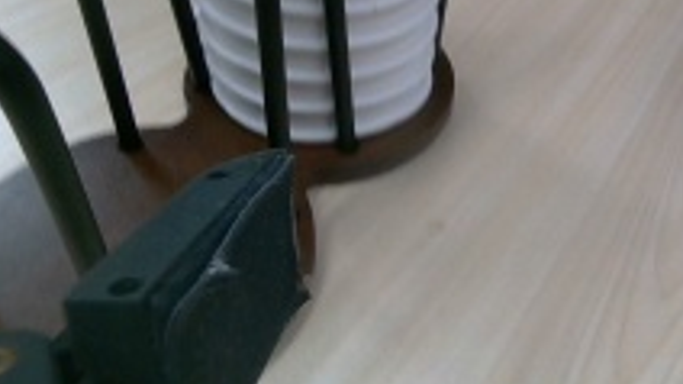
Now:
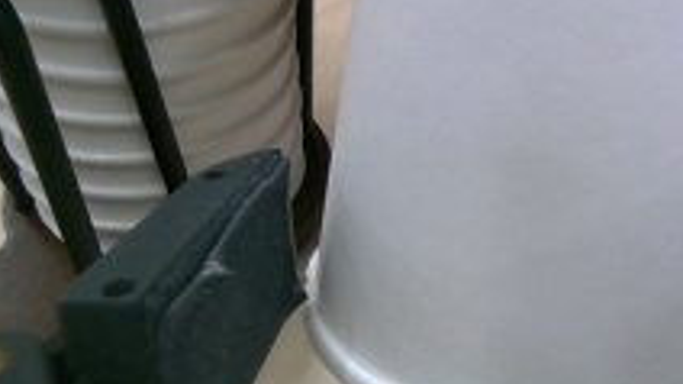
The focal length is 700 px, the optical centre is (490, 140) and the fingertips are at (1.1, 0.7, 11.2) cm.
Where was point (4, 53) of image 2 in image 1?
out of view
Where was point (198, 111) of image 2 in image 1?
[368, 11]
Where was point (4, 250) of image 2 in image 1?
[184, 122]
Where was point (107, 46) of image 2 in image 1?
out of view
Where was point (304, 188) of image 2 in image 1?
[429, 101]
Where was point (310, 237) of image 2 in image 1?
[432, 137]
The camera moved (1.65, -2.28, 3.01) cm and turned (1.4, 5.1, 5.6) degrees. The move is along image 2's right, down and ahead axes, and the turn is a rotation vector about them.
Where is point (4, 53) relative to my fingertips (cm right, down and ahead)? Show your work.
In image 1: out of view, so can't triangulate
Depth: about 12.6 cm
Right of the camera = (x - centre x) * depth / focal length = (4 - 490) * 12.6 / 700 = -8.7 cm
Down from the camera = (y - centre y) * depth / focal length = (53 - 140) * 12.6 / 700 = -1.6 cm
Offset = (right, down, depth) - fingertips = (-8.7, -1.6, 12.6) - (1.1, 0.7, 11.2) = (-9.8, -2.3, 1.4) cm
If I closed now, would that point be between the fingertips? no
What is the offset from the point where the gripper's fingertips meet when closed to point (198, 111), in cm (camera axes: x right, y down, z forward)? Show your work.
In image 1: (368, 11)
Lens distortion: small
With the camera's turn undone = (368, 11) rotated by (-1.4, -5.1, -5.6) degrees = (292, 42)
Shift in x = 292 - 198 = 94 px
Pixels from centre = 292 - 490 = -198 px
Depth = (focal length * move right - pixels from centre * move ahead) / shift = (700 * 1.65 - (-198) * 3.01) / 94 = (1155 - (-595.98)) / 94 = 1750.98 / 94 = 18.6 cm
Right of the camera = (x - centre x) * depth / focal length = (198 - 490) * 18.6 / 700 = -7.8 cm
Down from the camera = (y - centre y) * depth / focal length = (111 - 140) * 18.6 / 700 = -0.8 cm
Offset = (right, down, depth) - fingertips = (-7.8, -0.8, 18.6) - (1.1, 0.7, 11.2) = (-8.9, -1.5, 7.4) cm
If I closed now, would that point be between the fingertips? no
